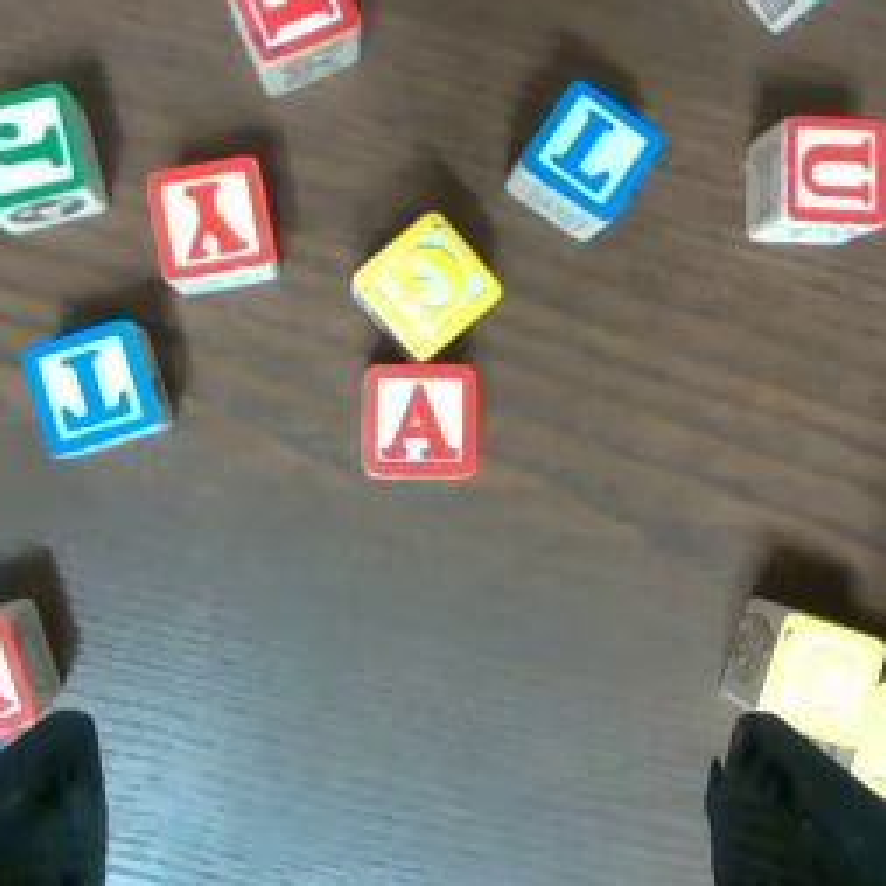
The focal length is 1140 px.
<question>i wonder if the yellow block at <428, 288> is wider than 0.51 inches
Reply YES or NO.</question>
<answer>YES</answer>
